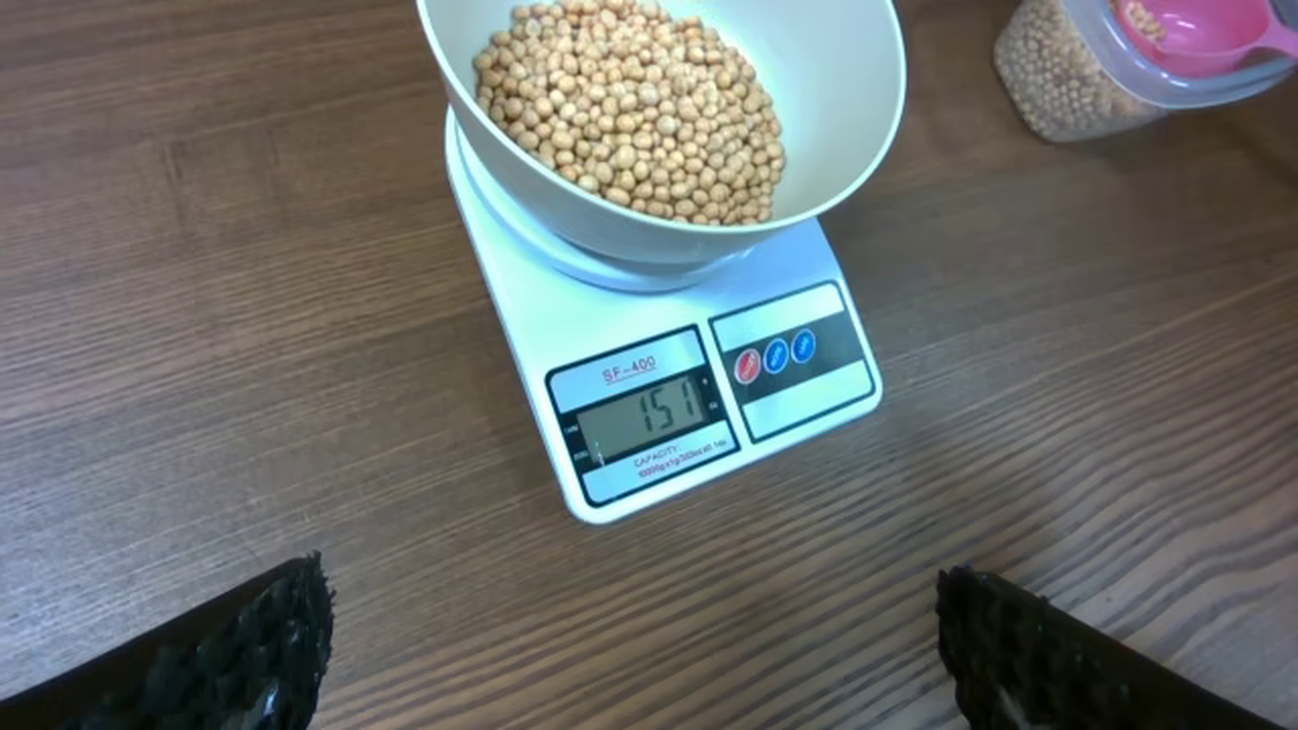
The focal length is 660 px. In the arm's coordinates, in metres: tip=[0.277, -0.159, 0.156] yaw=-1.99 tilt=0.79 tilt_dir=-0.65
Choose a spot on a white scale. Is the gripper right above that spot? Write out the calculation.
White scale: pixel (696, 366)
Spot straight below the gripper: (543, 584)
Error right in the image ~ 0.056 m
Error up in the image ~ 0.086 m
Image right, in the arm's axes = (cos(yaw), sin(yaw)) = (cos(-1.99), sin(-1.99)) = (-0.407, -0.913)
Image up, in the arm's axes = (-sin(yaw), cos(yaw)) = (0.913, -0.407)
Move = error right * image right + error up * image up = 0.056 * (-0.407, -0.913) + 0.086 * (0.913, -0.407) = (0.056, -0.086) m
Target = tip + move = (0.277, -0.159) + (0.056, -0.086) = (0.333, -0.245) m
Length of the move = sqrt(0.056**2 + (-0.086)**2) = 0.103 m
Lined up (within 0.02 m)? 0.103 >= 0.02, so no
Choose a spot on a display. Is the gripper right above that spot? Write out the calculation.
Display: pixel (656, 412)
Spot straight below the gripper: (543, 584)
Error right in the image ~ 0.039 m
Error up in the image ~ 0.065 m
Image right, in the arm's axes = (cos(yaw), sin(yaw)) = (cos(-1.99), sin(-1.99)) = (-0.407, -0.913)
Image up, in the arm's axes = (-sin(yaw), cos(yaw)) = (0.913, -0.407)
Move = error right * image right + error up * image up = 0.039 * (-0.407, -0.913) + 0.065 * (0.913, -0.407) = (0.043, -0.062) m
Target = tip + move = (0.277, -0.159) + (0.043, -0.062) = (0.320, -0.221) m
Length of the move = sqrt(0.043**2 + (-0.062)**2) = 0.075 m
Lined up (within 0.02 m)? 0.075 >= 0.02, so no
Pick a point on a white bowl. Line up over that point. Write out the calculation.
White bowl: pixel (822, 49)
Spot straight below the gripper: (543, 584)
Error right in the image ~ 0.092 m
Error up in the image ~ 0.205 m
Image right, in the arm's axes = (cos(yaw), sin(yaw)) = (cos(-1.99), sin(-1.99)) = (-0.407, -0.913)
Image up, in the arm's axes = (-sin(yaw), cos(yaw)) = (0.913, -0.407)
Move = error right * image right + error up * image up = 0.092 * (-0.407, -0.913) + 0.205 * (0.913, -0.407) = (0.150, -0.167) m
Target = tip + move = (0.277, -0.159) + (0.150, -0.167) = (0.427, -0.326) m
Length of the move = sqrt(0.150**2 + (-0.167)**2) = 0.224 m
Lined up to begin with (within 0.02 m)? 0.224 >= 0.02, so no
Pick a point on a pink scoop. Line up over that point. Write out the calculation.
Pink scoop: pixel (1197, 51)
Spot straight below the gripper: (543, 584)
Error right in the image ~ 0.319 m
Error up in the image ~ 0.268 m
Image right, in the arm's axes = (cos(yaw), sin(yaw)) = (cos(-1.99), sin(-1.99)) = (-0.407, -0.913)
Image up, in the arm's axes = (-sin(yaw), cos(yaw)) = (0.913, -0.407)
Move = error right * image right + error up * image up = 0.319 * (-0.407, -0.913) + 0.268 * (0.913, -0.407) = (0.115, -0.400) m
Target = tip + move = (0.277, -0.159) + (0.115, -0.400) = (0.392, -0.559) m
Length of the move = sqrt(0.115**2 + (-0.400)**2) = 0.416 m
Lined up to begin with (within 0.02 m)? 0.416 >= 0.02, so no
